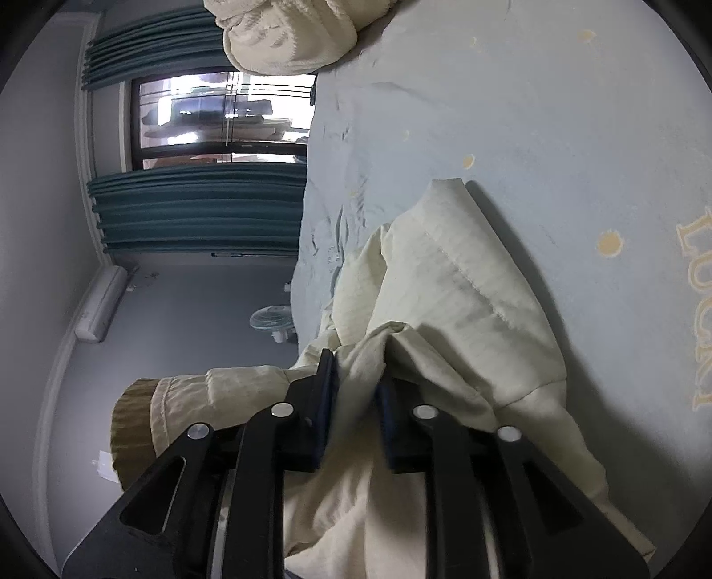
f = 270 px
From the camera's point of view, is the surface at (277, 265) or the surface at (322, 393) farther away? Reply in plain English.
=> Of the surface at (322, 393) and the surface at (277, 265), the one sitting further away is the surface at (277, 265).
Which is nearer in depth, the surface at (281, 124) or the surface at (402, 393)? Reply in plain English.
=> Of the surface at (402, 393) and the surface at (281, 124), the one nearer the lens is the surface at (402, 393).
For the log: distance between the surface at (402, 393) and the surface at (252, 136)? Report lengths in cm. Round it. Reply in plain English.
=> The real-world distance between the surface at (402, 393) and the surface at (252, 136) is approximately 270 cm.
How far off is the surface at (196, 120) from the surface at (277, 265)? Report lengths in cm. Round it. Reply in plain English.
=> The Euclidean distance from the surface at (277, 265) to the surface at (196, 120) measures 175 cm.
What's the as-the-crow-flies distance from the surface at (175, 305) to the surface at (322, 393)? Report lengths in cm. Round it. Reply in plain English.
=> The surface at (175, 305) and the surface at (322, 393) are 256 cm apart.
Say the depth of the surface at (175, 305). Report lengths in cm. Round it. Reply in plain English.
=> The surface at (175, 305) appears at a camera distance of 206 cm.
